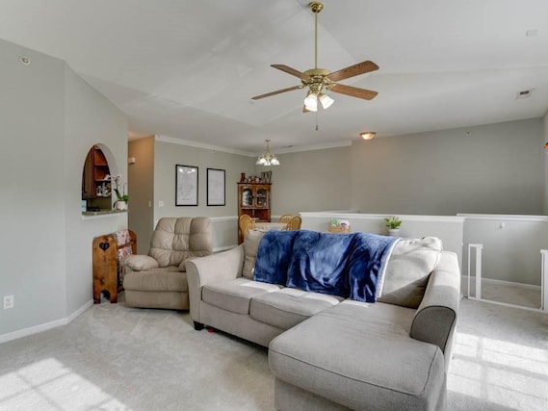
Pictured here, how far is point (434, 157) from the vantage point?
5823 mm

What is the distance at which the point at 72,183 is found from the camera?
3144mm

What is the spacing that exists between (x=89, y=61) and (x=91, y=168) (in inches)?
87.4

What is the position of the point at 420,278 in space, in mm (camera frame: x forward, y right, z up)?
(2311, 1080, -542)

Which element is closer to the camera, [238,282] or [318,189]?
[238,282]

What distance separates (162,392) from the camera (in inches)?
75.8

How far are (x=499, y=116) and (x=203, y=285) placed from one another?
5135mm

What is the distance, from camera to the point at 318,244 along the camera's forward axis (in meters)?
2.77

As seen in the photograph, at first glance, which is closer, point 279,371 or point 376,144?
point 279,371

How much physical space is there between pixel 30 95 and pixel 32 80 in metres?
0.15

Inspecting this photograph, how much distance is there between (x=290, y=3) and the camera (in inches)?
95.8

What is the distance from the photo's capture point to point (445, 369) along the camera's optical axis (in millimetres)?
1637

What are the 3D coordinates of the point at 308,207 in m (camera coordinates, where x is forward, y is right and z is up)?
(7.44, 0.83, -0.05)

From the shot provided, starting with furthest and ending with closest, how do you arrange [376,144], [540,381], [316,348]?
1. [376,144]
2. [540,381]
3. [316,348]

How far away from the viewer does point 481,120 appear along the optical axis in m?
5.14

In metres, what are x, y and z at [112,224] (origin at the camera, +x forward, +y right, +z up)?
(4.08, -2.20, -0.26)

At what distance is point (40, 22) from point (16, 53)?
490 mm

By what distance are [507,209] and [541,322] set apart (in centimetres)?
256

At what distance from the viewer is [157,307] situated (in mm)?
3269

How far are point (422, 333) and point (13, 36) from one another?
380cm

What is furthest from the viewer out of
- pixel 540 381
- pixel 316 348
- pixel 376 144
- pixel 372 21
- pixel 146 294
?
pixel 376 144

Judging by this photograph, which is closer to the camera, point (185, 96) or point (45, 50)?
point (45, 50)

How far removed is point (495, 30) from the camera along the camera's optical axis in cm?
258
